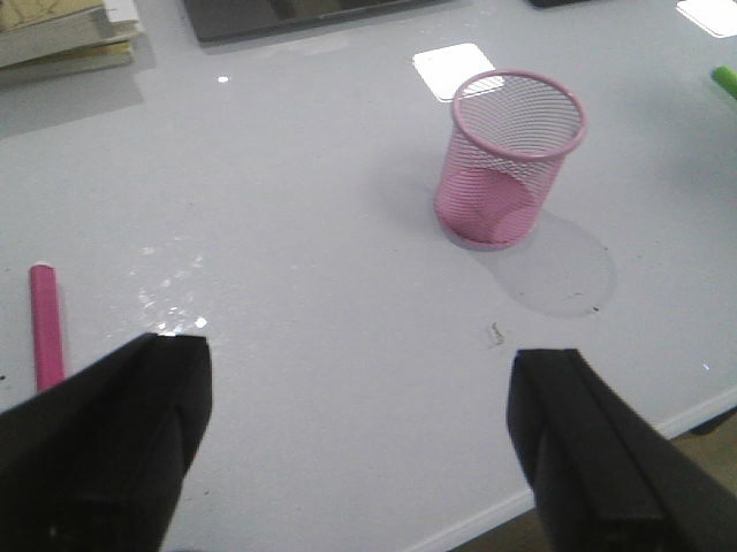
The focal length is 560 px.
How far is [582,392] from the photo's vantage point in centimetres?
9.3

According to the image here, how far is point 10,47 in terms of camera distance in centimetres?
47.1

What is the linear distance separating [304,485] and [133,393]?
261 mm

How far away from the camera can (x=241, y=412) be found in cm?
34.8

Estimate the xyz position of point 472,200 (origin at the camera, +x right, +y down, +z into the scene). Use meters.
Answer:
(0.073, -0.036, 0.402)

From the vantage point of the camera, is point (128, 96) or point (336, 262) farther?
point (128, 96)

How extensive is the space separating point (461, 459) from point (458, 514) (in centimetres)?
3.0

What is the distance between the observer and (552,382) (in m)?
0.10

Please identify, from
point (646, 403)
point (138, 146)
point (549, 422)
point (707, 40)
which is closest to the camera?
point (549, 422)

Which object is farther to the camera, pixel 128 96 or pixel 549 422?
pixel 128 96

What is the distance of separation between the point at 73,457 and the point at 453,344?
1.061 ft

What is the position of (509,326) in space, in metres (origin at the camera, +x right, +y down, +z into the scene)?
(0.097, 0.052, 0.392)

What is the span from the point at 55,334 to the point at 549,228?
35.9 centimetres

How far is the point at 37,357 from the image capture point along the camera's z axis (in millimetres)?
354

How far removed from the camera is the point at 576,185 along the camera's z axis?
474 mm

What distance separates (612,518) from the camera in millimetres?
69

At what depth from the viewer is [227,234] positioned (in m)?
0.43

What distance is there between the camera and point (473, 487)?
328 mm

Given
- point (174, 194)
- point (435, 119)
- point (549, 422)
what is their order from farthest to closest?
point (435, 119) → point (174, 194) → point (549, 422)

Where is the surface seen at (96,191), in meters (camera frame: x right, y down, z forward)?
(-0.216, -0.047, 0.449)

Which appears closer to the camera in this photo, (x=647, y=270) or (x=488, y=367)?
(x=488, y=367)

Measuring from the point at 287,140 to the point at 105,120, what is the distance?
161mm

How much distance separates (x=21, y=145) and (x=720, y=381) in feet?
1.83
